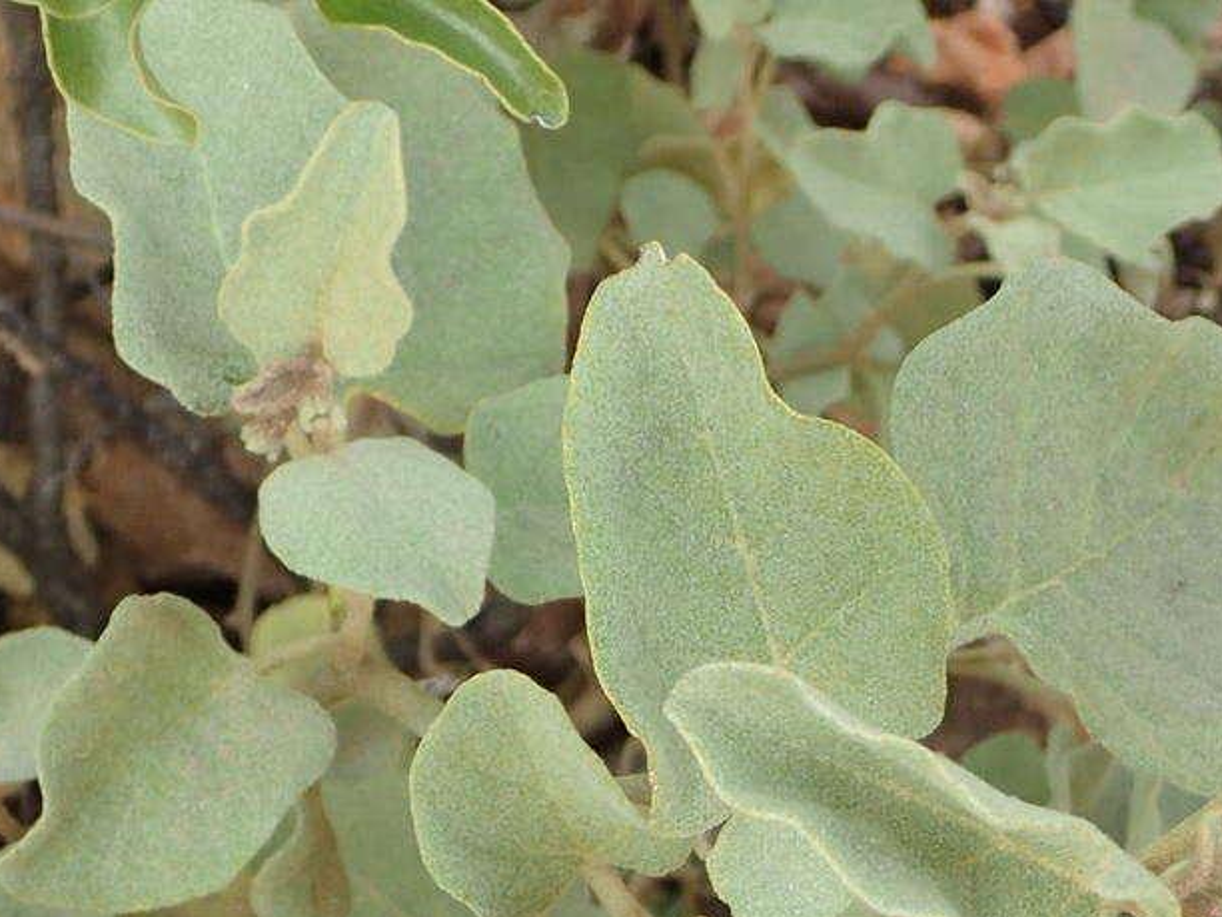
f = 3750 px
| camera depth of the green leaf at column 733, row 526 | 335 millimetres |
